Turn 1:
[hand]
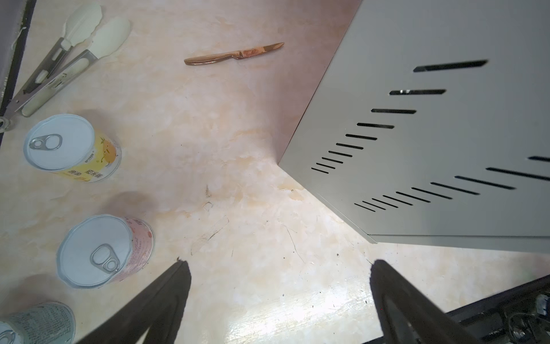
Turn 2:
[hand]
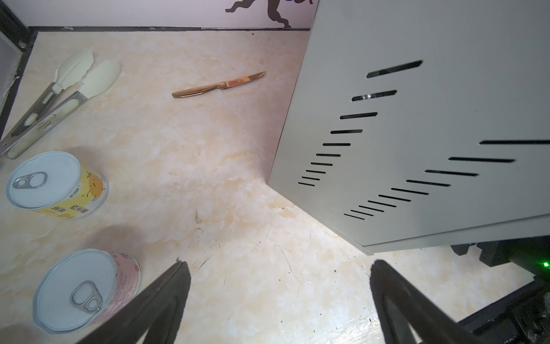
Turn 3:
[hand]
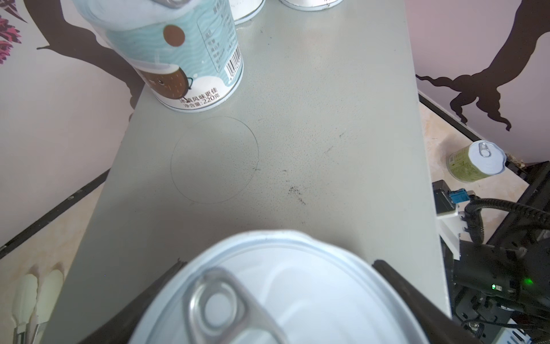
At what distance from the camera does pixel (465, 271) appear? 10.0 inches.
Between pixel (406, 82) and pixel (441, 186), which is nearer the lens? Pixel (406, 82).
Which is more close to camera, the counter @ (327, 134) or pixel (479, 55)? The counter @ (327, 134).
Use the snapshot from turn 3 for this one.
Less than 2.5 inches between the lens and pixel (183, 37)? No.
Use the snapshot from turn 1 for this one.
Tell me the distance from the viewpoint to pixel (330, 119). 7.1 inches.
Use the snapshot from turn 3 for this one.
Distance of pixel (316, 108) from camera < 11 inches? Yes.
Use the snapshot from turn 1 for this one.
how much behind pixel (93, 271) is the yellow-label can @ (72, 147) 1.3 inches.
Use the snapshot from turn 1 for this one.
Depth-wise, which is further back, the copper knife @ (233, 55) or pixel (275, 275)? The copper knife @ (233, 55).
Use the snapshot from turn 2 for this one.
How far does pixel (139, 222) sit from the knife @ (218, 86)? 11.4 inches.
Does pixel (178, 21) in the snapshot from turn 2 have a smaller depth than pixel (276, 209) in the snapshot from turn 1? No.
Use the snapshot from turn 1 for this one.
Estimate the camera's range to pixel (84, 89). 13.0 inches.
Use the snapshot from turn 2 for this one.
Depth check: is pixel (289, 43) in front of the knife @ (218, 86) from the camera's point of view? No.
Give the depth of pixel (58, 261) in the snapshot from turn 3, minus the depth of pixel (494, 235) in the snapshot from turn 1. 11.5 inches.
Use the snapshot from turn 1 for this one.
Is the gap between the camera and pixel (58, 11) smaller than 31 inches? Yes.
